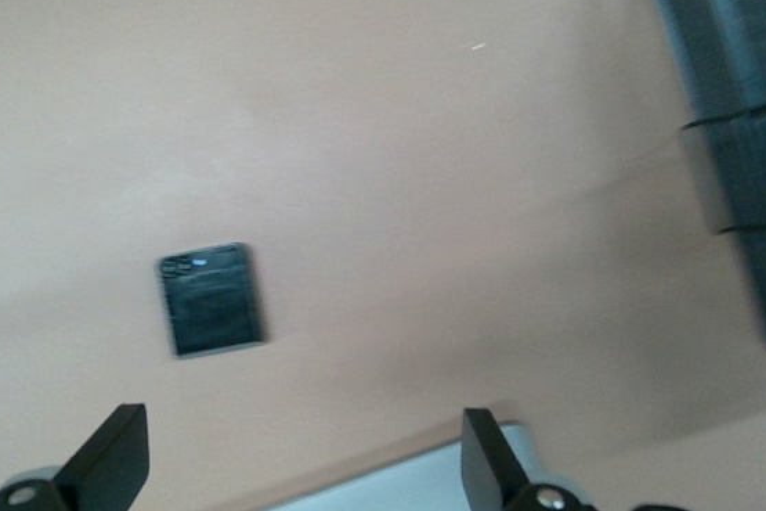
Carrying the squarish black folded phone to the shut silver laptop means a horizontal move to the right in the frame.
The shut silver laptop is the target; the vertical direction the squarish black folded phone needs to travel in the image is down.
